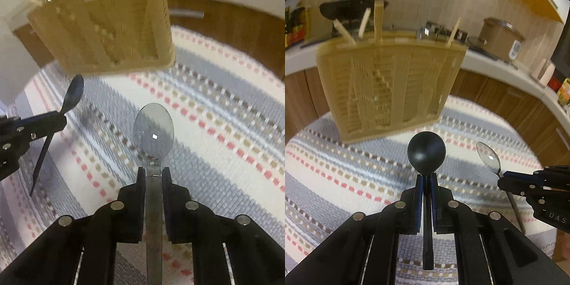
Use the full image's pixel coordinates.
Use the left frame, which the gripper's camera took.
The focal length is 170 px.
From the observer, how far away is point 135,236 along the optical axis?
65mm

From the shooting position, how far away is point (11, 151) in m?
0.09

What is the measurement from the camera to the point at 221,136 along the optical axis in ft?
0.53

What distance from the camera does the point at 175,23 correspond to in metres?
0.30

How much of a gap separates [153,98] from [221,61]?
0.384 feet

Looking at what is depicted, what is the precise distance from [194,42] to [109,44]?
0.453 feet

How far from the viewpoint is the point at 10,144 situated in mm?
93

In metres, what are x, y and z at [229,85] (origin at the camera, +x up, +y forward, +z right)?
(0.071, 0.182, 0.109)

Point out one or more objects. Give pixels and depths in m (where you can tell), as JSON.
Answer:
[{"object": "black spoon", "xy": [73, 95], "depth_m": 0.144}, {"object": "striped woven cloth", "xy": [223, 130], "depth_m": 0.163}, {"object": "clear spoon", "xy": [153, 130]}]

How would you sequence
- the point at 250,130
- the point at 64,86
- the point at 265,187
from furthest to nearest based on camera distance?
the point at 64,86 > the point at 250,130 > the point at 265,187

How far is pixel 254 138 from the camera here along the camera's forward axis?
0.15 meters

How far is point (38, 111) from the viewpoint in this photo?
0.25 meters

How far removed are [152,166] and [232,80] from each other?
15.7cm

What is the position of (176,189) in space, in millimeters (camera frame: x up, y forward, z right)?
(-26, 91, 19)

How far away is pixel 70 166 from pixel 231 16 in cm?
38.6

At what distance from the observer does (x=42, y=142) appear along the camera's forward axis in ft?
0.71

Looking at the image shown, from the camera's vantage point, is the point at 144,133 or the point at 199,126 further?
the point at 199,126

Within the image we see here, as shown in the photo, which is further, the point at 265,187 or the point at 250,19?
the point at 250,19
